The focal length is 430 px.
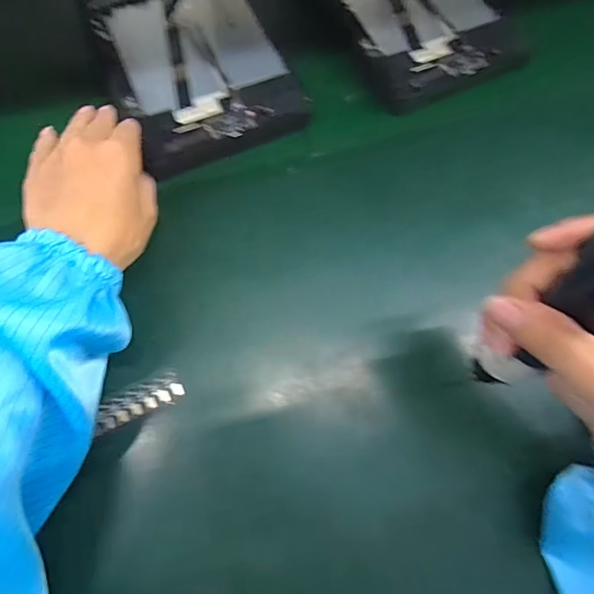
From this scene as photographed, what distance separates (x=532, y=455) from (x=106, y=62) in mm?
466

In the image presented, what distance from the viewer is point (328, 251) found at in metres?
0.360

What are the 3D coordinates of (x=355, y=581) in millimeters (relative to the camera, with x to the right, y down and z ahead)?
(42, 210, 340)

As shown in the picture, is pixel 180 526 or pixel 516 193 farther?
pixel 516 193

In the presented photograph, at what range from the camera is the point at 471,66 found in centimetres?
38.9

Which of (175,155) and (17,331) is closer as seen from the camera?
(17,331)

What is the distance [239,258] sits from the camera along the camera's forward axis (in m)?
0.356

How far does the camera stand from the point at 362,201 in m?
0.361

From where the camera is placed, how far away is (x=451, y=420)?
1.143 ft

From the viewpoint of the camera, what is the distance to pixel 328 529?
1.165 ft

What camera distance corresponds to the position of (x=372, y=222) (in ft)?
1.186

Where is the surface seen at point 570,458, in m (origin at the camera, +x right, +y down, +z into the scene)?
(0.178, 0.105, 0.306)

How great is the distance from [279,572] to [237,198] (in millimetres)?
293

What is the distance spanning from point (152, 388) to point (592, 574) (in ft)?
0.963

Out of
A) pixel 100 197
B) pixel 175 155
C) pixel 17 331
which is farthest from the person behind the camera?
pixel 175 155

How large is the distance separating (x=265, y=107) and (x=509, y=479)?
339 millimetres

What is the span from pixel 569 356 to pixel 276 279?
0.213m

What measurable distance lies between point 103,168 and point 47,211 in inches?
1.60

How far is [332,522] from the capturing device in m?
0.356

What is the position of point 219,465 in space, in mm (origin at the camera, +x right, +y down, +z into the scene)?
(-63, 134, 353)

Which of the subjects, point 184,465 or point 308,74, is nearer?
point 184,465

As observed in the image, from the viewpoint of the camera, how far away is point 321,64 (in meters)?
0.401

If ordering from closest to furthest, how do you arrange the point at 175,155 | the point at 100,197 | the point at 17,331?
the point at 17,331 < the point at 100,197 < the point at 175,155
